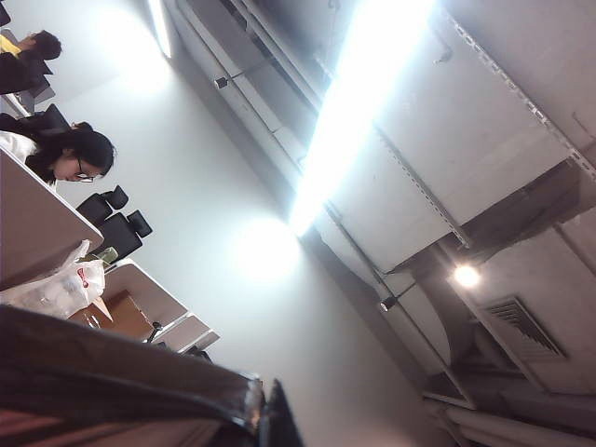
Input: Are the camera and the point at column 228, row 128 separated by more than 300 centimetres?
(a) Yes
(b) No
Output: a
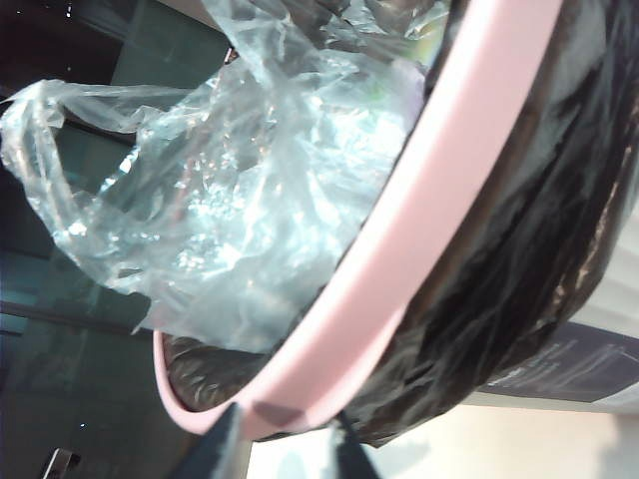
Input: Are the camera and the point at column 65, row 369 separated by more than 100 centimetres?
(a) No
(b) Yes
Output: b
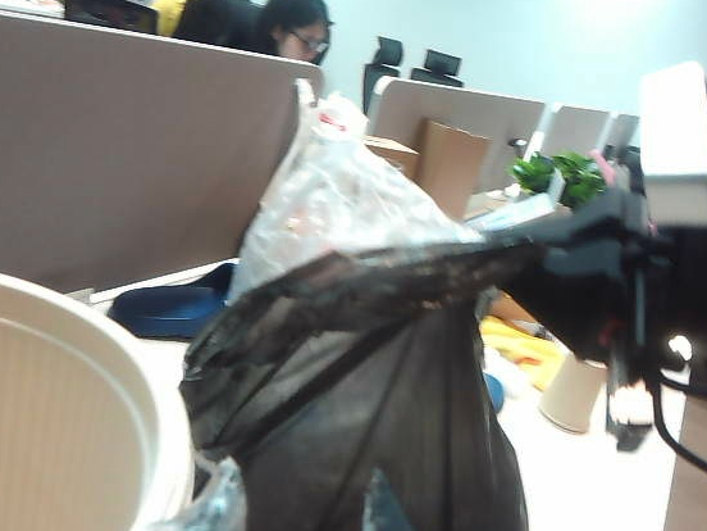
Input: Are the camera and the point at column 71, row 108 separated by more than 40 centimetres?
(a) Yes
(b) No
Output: a
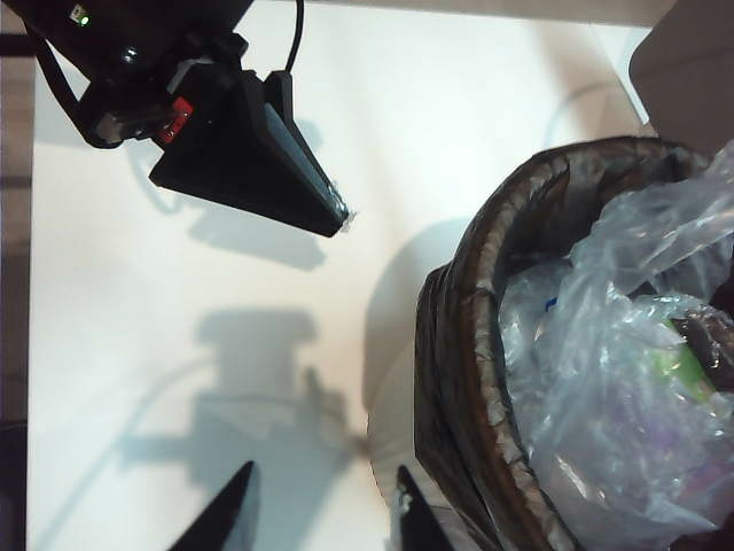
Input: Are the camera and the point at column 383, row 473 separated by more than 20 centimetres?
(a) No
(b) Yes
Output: b
